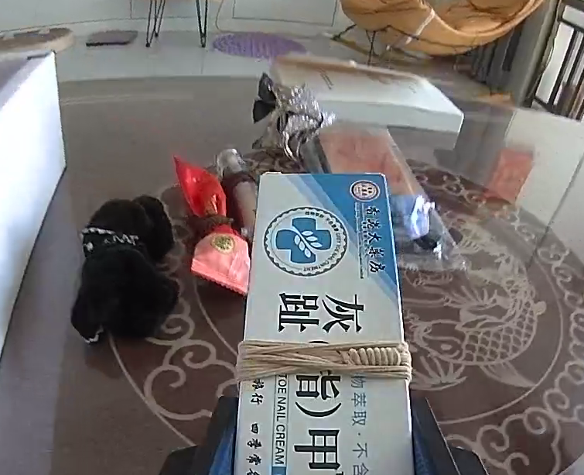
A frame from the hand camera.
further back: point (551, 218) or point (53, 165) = Point (551, 218).
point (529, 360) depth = 26 centimeters.
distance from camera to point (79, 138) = 41 centimeters.
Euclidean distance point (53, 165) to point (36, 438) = 22 centimeters.
